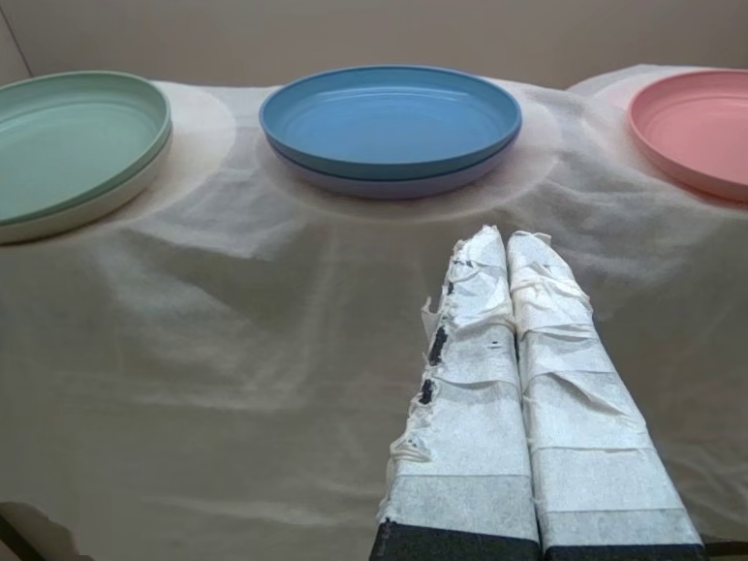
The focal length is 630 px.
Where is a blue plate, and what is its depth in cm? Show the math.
Pixel: (371, 122)
Edge pixels: (261, 123), (520, 123)
Apparent size = 520 − 261 = 259 px
Actual size ≈ 19.3 cm
Distance = focal length × actual size / apparent size = 630 × 19.3 / 259 = 46.9 cm
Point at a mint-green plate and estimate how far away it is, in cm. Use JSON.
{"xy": [27, 149], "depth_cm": 46.2}
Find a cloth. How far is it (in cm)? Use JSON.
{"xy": [152, 367], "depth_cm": 40.8}
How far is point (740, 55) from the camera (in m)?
0.697
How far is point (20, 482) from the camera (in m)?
0.452
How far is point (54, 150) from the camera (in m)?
0.458
